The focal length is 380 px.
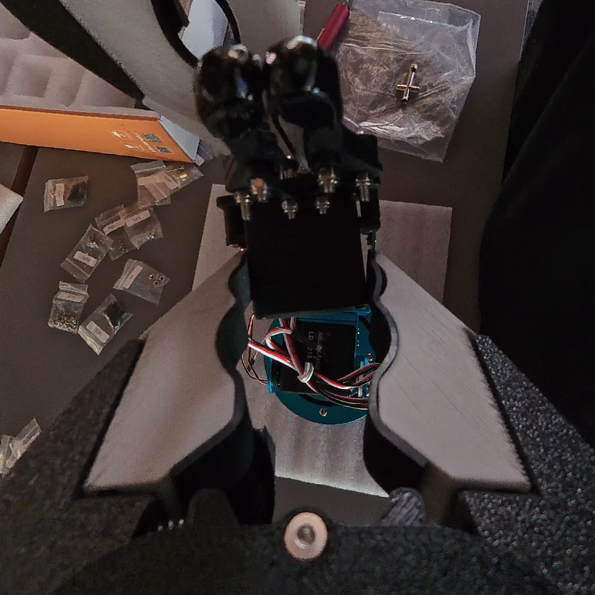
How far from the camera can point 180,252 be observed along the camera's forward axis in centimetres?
45.7

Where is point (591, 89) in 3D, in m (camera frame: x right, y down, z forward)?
(0.191, -0.135, 0.234)

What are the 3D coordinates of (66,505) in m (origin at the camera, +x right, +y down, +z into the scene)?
(-0.035, 0.032, 0.061)

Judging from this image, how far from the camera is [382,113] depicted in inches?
17.33

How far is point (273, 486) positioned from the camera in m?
0.400

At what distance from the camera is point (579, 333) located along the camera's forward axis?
9.55 inches

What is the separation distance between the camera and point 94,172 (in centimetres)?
49.0

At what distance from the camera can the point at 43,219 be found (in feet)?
1.614

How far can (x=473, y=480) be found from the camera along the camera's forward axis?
2.44 inches

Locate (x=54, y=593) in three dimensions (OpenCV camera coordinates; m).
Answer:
(-0.029, 0.036, 0.048)

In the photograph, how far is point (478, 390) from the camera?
0.077 m

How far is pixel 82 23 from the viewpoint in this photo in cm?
12.0

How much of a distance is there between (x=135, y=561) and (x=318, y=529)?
2.4cm
